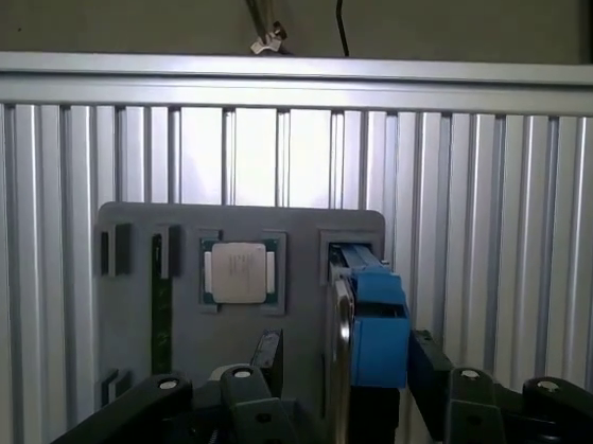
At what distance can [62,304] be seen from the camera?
31.7cm

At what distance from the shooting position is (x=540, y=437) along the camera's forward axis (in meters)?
0.096

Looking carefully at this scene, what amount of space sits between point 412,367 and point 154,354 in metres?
0.201

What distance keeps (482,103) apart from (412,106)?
0.169 ft

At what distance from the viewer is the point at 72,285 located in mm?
317

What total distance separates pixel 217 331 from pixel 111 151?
5.96 inches

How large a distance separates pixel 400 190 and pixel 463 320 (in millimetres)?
109

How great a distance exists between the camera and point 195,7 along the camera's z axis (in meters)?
1.073

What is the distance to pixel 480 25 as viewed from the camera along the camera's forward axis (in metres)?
1.051

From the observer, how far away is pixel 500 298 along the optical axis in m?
0.306

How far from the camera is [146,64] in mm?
303

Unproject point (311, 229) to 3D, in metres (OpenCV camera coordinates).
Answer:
(0.011, 0.005, 0.299)

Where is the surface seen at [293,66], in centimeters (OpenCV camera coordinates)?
(-0.2, -11.1, 29.9)

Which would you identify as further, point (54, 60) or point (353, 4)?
point (353, 4)

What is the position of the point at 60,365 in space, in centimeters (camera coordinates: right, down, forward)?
(-17.7, 10.8, 32.1)

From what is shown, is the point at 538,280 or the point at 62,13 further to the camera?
the point at 62,13

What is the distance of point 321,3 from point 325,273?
0.967 meters

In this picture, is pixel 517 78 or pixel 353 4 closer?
pixel 517 78

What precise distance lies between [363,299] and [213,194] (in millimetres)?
181

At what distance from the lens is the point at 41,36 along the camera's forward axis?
1.108 meters

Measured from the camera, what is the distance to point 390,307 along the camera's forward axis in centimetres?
15.5
